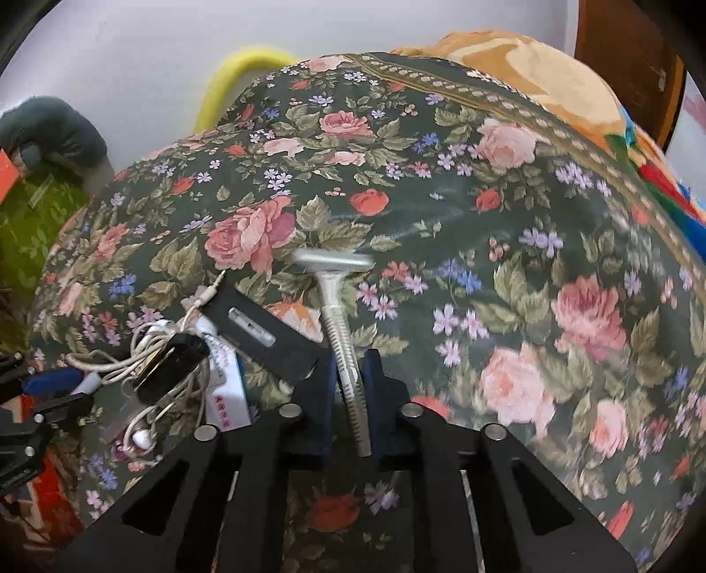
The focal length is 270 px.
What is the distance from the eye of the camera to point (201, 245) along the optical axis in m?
0.149

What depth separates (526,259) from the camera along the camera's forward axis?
0.138 m

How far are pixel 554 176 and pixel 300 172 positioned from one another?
193mm

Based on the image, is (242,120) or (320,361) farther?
(242,120)

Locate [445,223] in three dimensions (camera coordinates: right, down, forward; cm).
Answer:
(6.7, -4.5, 16.7)

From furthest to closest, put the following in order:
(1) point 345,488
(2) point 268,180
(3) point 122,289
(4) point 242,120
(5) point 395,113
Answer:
(4) point 242,120 → (5) point 395,113 → (2) point 268,180 → (3) point 122,289 → (1) point 345,488

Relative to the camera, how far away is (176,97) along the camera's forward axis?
57.1 cm

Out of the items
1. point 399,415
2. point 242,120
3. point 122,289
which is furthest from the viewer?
point 242,120

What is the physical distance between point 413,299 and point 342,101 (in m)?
0.249

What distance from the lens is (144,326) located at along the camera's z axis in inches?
5.57

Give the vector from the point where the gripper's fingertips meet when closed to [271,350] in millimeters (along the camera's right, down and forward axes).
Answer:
(-38, -7, 2)

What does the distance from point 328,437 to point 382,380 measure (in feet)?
0.107

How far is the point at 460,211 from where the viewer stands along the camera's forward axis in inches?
6.70

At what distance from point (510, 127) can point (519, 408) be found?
0.204 m

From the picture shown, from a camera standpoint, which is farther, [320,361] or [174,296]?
[174,296]

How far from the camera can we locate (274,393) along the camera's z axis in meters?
0.123

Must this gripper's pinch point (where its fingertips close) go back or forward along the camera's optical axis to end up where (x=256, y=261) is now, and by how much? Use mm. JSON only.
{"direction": "forward", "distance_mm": 23}

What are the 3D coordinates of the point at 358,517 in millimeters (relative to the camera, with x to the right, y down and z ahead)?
(6, 97, 87)

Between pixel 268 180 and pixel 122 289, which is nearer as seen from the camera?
pixel 122 289

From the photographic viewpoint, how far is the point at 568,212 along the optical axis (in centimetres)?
12.6

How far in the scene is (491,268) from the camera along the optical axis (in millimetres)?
144

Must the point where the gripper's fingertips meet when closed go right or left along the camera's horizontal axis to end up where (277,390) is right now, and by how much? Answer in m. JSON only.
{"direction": "left", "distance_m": 0.034}

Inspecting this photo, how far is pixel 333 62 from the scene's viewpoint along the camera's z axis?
10.49 inches

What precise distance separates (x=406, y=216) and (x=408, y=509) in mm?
166

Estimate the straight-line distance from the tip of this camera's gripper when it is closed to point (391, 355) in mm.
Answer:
22

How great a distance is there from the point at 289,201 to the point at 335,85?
21.4 centimetres

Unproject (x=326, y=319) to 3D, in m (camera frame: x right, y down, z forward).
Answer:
(-0.009, 0.014, 0.134)
